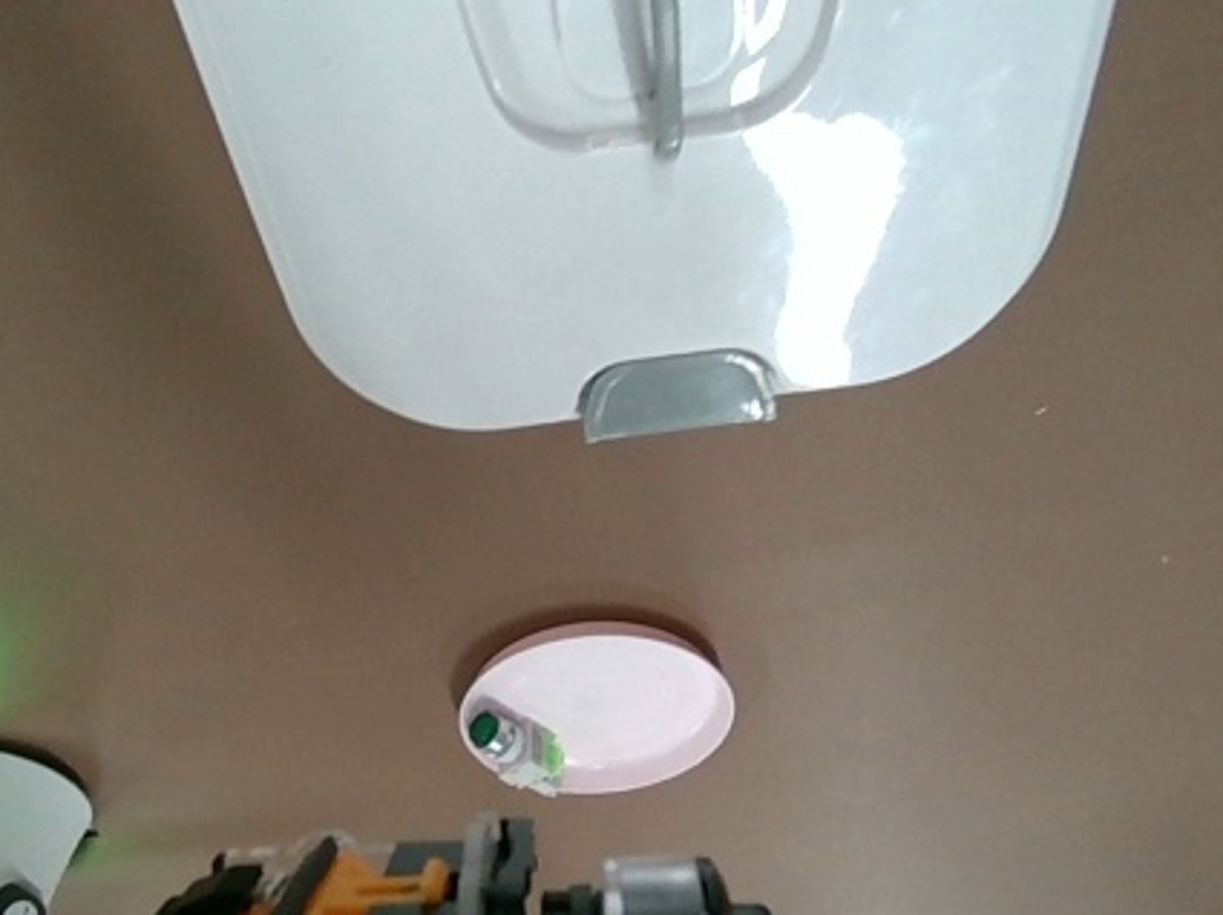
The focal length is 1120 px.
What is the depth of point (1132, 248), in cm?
51.2
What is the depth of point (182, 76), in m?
0.440
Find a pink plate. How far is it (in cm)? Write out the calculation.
Location: (631, 700)
Edge pixels: (461, 707), (732, 707)
Apparent size = 732 - 461 = 271 px
Physical size ≈ 18.2 cm
Distance from the camera = focal length * physical size / apparent size = 1120 * 18.2 / 271 = 75.2 cm
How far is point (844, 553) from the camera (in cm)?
66.2
